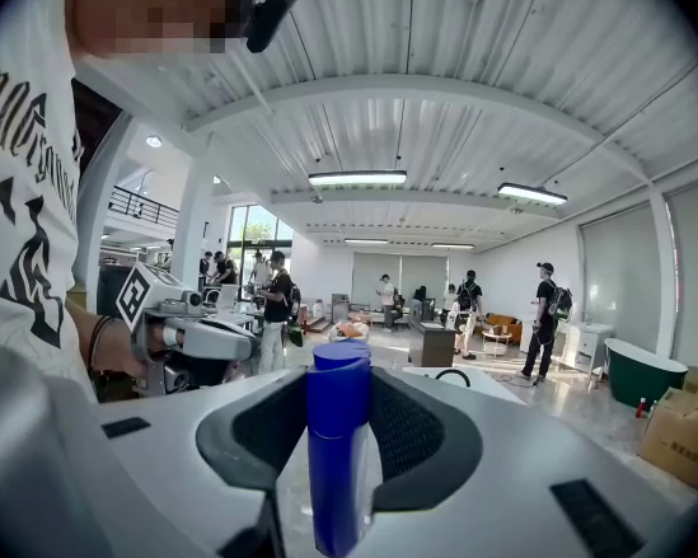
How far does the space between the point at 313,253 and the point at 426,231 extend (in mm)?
3358

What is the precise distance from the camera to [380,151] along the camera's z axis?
2.092 metres

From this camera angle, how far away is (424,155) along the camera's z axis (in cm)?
207.9

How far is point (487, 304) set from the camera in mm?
5518

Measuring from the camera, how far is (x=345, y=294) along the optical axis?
18.861 ft

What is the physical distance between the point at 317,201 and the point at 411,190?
1560 millimetres

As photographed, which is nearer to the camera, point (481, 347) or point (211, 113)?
point (211, 113)

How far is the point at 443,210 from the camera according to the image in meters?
3.621

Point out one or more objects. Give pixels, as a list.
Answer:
- bottle [340, 445]

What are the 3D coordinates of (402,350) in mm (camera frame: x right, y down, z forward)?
(1144, 1518, 3919)

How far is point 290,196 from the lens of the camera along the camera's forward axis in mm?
3206

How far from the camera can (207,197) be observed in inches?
69.85

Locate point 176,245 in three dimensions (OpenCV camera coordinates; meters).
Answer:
(-1.838, -0.346, 1.593)

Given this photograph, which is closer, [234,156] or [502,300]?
[234,156]

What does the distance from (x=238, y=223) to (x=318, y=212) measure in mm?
3559

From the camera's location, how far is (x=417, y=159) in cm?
217.2

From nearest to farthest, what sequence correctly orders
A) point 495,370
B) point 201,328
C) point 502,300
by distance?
point 201,328 → point 495,370 → point 502,300

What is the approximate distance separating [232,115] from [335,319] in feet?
17.859
